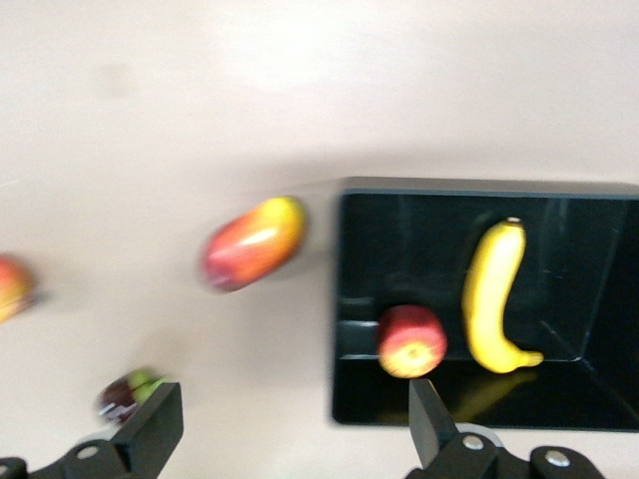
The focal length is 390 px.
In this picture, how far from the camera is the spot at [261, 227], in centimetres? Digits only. 35.9
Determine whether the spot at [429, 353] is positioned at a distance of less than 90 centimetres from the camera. yes
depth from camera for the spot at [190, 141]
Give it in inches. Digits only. 15.2
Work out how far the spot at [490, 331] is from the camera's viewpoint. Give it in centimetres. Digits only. 41.8
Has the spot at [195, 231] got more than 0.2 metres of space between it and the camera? yes
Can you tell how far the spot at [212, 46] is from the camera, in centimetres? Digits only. 35.6
